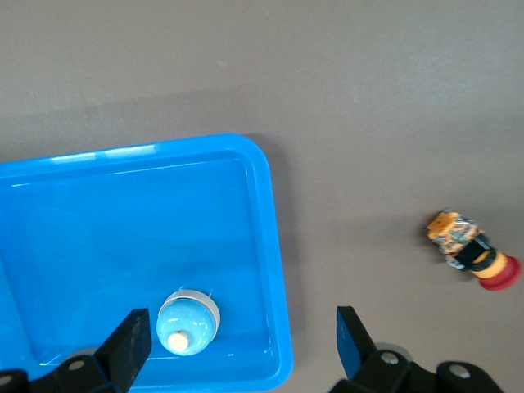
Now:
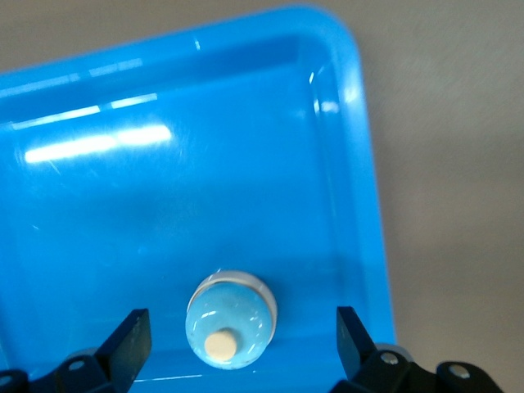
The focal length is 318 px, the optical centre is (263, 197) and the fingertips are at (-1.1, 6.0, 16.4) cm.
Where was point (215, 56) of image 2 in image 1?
[186, 154]
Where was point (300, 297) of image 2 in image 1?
[236, 309]
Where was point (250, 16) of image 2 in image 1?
[205, 136]
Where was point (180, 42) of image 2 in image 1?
[164, 146]
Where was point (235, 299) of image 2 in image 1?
[190, 311]
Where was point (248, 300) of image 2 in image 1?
[198, 311]
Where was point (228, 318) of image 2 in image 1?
[184, 323]
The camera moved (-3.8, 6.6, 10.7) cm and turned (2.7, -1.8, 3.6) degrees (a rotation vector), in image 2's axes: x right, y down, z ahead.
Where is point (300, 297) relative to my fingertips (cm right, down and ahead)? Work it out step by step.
Same point in image 1: (236, 309)
Lens distortion: small
Without the rotation = (236, 309) rotated by (-2.7, 1.8, -3.6) degrees = (253, 327)
Shift in x = 253 - 300 = -47 px
Pixels from centre = 253 - 263 = -10 px
Depth = (focal length * move right - pixels from centre * move ahead) / shift = (318 * (-3.8) - (-10) * 10.7) / (-47) = (-1208.4 - (-107)) / (-47) = -1101.4 / (-47) = 23.4 cm
Right of the camera = (x - centre x) * depth / focal length = (300 - 263) * 23.4 / 318 = 2.7 cm
Down from the camera = (y - centre y) * depth / focal length = (297 - 197) * 23.4 / 318 = 7.4 cm
From the fingertips = (right, down, depth) - fingertips = (2.7, 7.4, 23.4) - (-1.1, 6.0, 16.4) = (3.8, 1.4, 7.0) cm
Between the fingers? no
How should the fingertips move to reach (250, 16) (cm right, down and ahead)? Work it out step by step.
Same point in image 1: (205, 136)
Lens distortion: small
Without the rotation = (205, 136) rotated by (-2.7, 1.8, -3.6) degrees = (212, 155)
Shift in y = 155 - 16 = 139 px
Pixels from centre = 155 - 197 = -42 px
Depth = (focal length * move down - pixels from centre * move ahead) / shift = (318 * 6.6 - (-42) * 10.7) / 139 = (2098.8 - (-449.4)) / 139 = 2548.2 / 139 = 18.3 cm
Right of the camera = (x - centre x) * depth / focal length = (250 - 263) * 18.3 / 318 = -0.7 cm
Down from the camera = (y - centre y) * depth / focal length = (16 - 197) * 18.3 / 318 = -10.4 cm
From the fingertips = (right, down, depth) - fingertips = (-0.7, -10.4, 18.3) - (-1.1, 6.0, 16.4) = (0.4, -16.4, 1.9) cm
Between the fingers? no
